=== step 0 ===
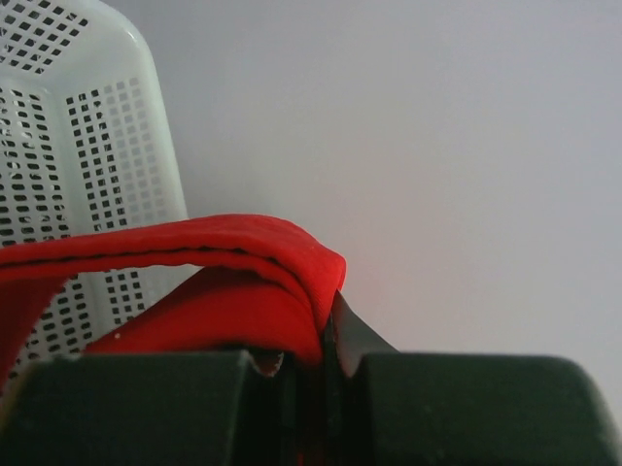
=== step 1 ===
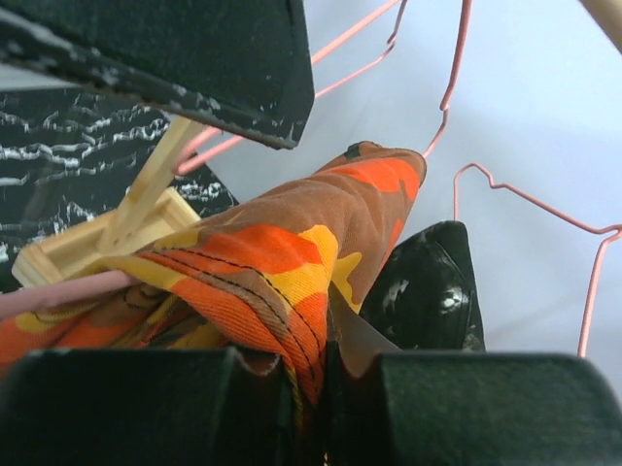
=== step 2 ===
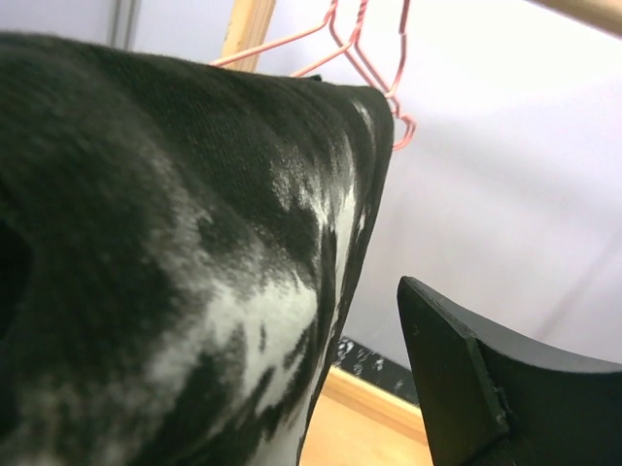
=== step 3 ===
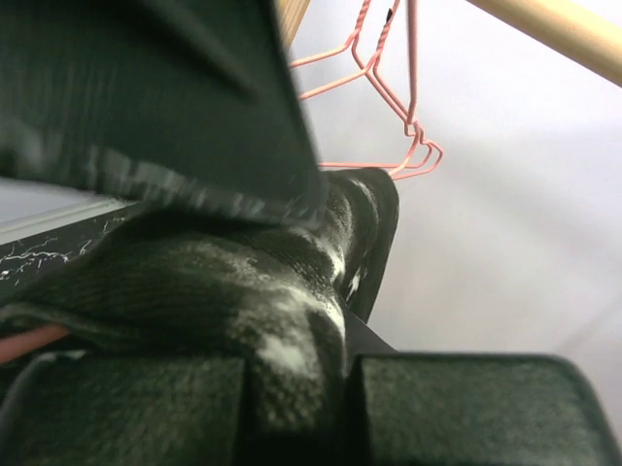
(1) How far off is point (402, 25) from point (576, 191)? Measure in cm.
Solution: ~34.1 cm
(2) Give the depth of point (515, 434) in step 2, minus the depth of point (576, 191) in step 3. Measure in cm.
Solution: -46.4 cm
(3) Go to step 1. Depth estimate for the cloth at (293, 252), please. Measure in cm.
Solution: ~10.2 cm
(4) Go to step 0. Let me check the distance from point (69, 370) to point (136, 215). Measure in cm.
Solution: ~37.5 cm
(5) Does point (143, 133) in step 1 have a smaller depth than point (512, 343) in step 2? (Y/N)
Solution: N
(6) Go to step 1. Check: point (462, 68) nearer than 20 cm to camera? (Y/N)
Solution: N
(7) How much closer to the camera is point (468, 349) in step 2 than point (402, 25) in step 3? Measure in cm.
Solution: 46.3 cm
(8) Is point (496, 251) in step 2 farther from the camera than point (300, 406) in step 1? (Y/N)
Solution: Y
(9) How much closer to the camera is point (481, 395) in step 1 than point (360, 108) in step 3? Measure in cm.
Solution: 57.4 cm
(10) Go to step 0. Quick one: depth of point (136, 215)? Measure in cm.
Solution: ~37.3 cm
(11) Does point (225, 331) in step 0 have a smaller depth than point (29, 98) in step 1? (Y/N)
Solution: Y
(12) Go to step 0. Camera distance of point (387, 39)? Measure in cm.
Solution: ~33.9 cm
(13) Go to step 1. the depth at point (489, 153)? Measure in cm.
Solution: ~55.6 cm
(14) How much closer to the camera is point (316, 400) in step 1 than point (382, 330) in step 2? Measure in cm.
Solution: 64.5 cm
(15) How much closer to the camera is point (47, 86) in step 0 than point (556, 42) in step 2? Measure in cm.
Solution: 14.2 cm
